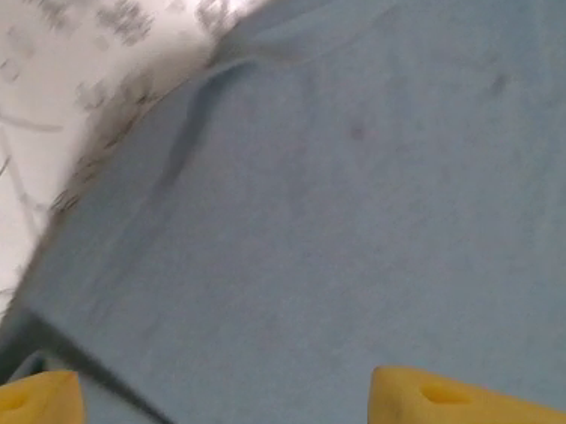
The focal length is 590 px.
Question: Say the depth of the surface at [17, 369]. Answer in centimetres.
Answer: 18.9 cm

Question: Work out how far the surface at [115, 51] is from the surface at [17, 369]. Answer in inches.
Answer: 4.8 in

